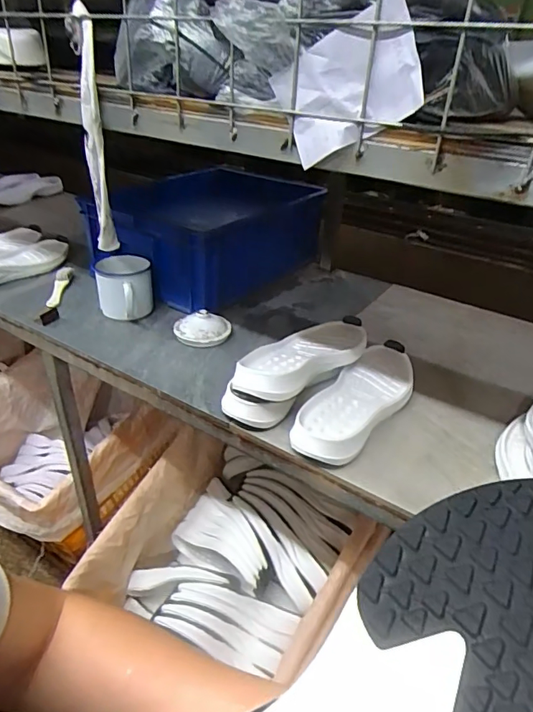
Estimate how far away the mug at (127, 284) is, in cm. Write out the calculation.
Endpoints: (123, 254), (123, 321)
Actual size ≈ 12.5 cm
Size in pixels = 321 - 254 = 67 px
Focal length ≈ 490 px
Depth = focal length × actual size / size in pixels = 490 × 12.5 / 67 = 91.4 cm
